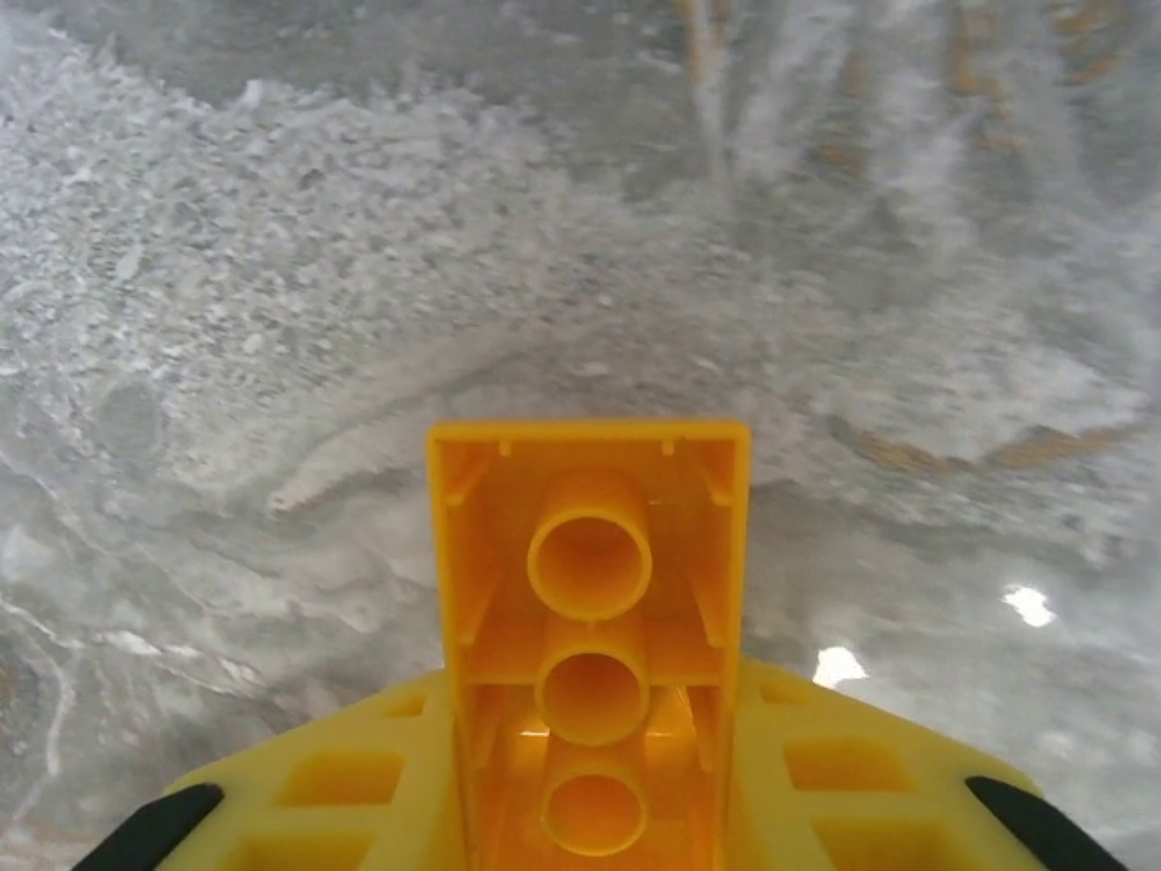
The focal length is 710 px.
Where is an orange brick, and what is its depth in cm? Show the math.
Position in the image: (586, 617)
Opposite edges: (445, 645), (739, 645)
Size in the image = 739 - 445 = 294 px
Actual size ≈ 3.1 cm
Depth = focal length * actual size / size in the image = 710 * 3.1 / 294 = 7.5 cm
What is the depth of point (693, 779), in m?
0.071
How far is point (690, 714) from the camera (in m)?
0.076
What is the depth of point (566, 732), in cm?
7.7
